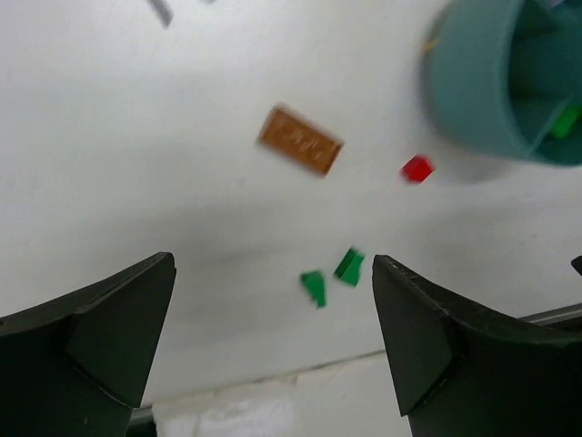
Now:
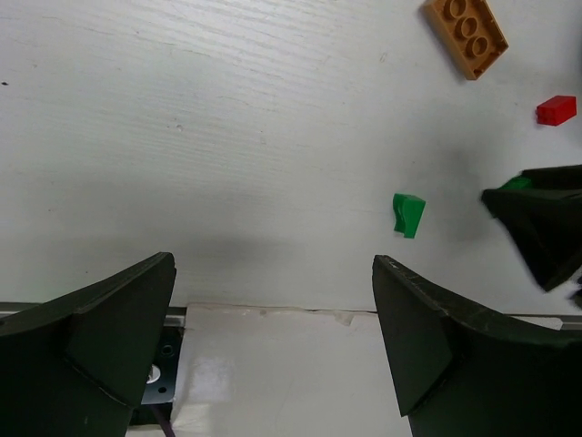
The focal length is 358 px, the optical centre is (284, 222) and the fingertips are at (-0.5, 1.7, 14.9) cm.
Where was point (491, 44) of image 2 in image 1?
[329, 145]
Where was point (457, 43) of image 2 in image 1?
[299, 155]
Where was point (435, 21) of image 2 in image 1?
[272, 147]
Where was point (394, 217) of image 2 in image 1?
[305, 292]
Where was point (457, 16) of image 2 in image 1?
[288, 140]
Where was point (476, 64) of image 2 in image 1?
[322, 163]
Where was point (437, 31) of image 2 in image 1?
[278, 152]
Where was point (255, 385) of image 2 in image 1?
out of view
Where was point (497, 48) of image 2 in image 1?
[337, 146]
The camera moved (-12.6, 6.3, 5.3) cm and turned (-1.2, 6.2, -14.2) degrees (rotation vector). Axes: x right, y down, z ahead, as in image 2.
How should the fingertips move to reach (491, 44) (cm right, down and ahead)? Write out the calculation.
Match in image 1: (329, 145)
Lens distortion: small
With the camera's turn undone = (329, 145) rotated by (1.2, -6.2, 14.2) degrees = (309, 147)
Parallax in x = 309 − 491 = -182 px
Pixels from centre = 309 − 284 = 25 px
Depth = (focal length × move right − pixels from centre × move ahead) / parallax = (358 × (-12.6) − 25 × 5.3) / (-182) = (-4510.8 − 132.5) / (-182) = -4643.3 / (-182) = 25.5 cm
Right of the camera ≈ 15.0 cm
Down from the camera ≈ -12.8 cm
From the fingertips = (right, down, depth) − fingertips = (15.0, -12.8, 25.5) − (-0.5, 1.7, 14.9) = (15.5, -14.5, 10.6) cm
Would closing now pinch that exact spot? no
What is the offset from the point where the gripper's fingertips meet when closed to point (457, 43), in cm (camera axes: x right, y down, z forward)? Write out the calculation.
Match in image 1: (299, 155)
Lens distortion: small
With the camera's turn undone = (299, 155) rotated by (1.2, -6.2, 14.2) degrees = (278, 148)
Parallax in x = 278 − 457 = -179 px
Pixels from centre = 278 − 284 = -6 px
Depth = (focal length × move right − pixels from centre × move ahead) / parallax = (358 × (-12.6) − (-6) × 5.3) / (-179) = (-4510.8 − (-31.8)) / (-179) = -4479 / (-179) = 25.0 cm
Right of the camera ≈ 12.3 cm
Down from the camera ≈ -12.6 cm
From the fingertips = (right, down, depth) − fingertips = (12.3, -12.6, 25.0) − (-0.5, 1.7, 14.9) = (12.8, -14.3, 10.1) cm
Would closing now pinch that exact spot? no
